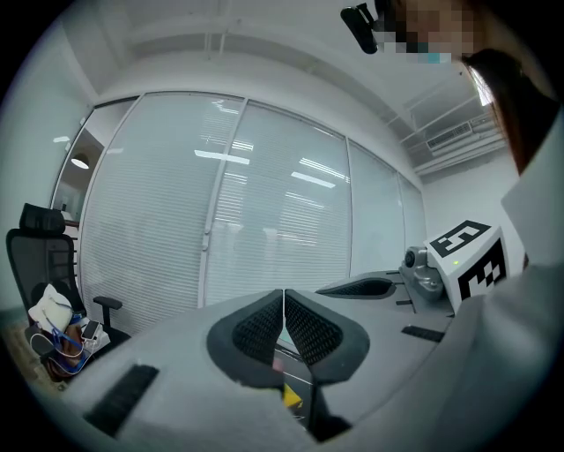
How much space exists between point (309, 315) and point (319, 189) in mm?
1029

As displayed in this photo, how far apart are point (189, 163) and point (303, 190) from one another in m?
0.82

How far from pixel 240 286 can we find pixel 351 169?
4.480 feet

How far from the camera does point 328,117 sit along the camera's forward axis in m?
1.18

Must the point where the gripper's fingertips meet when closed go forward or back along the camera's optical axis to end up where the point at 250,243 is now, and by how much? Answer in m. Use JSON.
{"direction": "forward", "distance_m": 0.685}

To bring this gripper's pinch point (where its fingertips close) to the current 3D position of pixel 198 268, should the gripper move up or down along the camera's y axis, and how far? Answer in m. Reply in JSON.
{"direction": "down", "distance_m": 0.201}

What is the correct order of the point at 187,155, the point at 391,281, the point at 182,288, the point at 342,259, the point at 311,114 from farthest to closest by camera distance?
the point at 311,114
the point at 342,259
the point at 187,155
the point at 182,288
the point at 391,281

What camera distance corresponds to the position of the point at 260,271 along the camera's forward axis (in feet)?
2.59

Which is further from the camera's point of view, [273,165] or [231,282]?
[273,165]

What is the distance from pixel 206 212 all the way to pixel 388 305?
33.62 inches

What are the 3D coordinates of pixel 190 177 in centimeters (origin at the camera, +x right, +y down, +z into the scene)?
(-57.9, -29.7, 71.7)

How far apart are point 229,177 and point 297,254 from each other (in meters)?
0.68

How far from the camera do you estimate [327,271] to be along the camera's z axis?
3.082ft

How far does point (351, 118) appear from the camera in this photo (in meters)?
1.33

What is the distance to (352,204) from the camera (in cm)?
109.3

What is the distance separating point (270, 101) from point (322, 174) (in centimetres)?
86.7

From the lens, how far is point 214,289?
0.69 m

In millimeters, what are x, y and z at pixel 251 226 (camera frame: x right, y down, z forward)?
(-191, 10, 810)

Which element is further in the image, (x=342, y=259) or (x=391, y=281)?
(x=342, y=259)

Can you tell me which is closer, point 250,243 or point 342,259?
point 250,243

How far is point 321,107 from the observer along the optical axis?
1.18 m

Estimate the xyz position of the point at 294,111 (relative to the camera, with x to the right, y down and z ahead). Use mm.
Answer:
(116, -1068, 1028)

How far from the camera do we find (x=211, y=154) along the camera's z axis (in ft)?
2.54

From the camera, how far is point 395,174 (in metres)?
1.48

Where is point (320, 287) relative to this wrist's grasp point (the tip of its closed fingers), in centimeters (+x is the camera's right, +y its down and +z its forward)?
(26.9, 40.5, 79.2)

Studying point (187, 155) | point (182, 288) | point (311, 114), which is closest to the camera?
point (182, 288)

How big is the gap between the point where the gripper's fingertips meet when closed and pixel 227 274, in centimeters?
74.1
